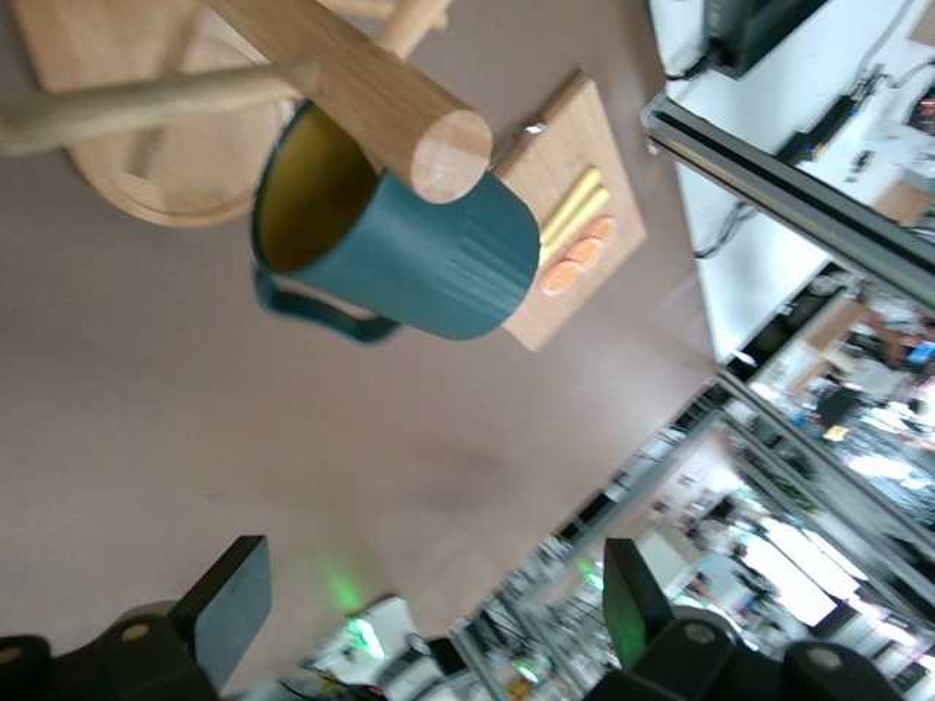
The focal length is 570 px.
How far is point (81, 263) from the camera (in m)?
0.385
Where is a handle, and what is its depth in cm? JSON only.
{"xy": [284, 303], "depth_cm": 21.8}
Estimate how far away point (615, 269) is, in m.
0.873
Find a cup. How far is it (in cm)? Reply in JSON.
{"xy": [427, 270], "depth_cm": 18.6}
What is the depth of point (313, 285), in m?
0.184
